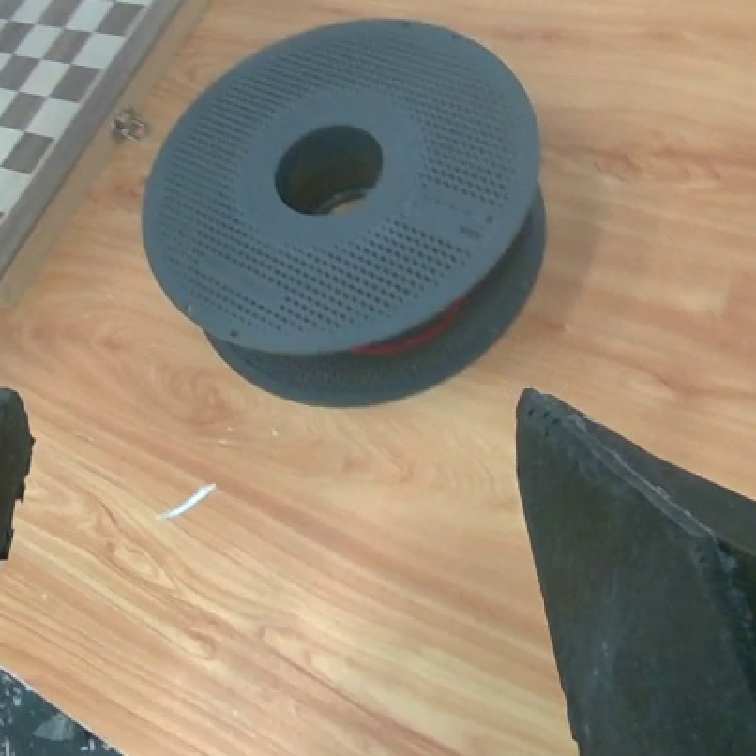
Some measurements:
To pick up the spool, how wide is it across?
Something like 7.6 in.
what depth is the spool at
I'd estimate 16.1 in.
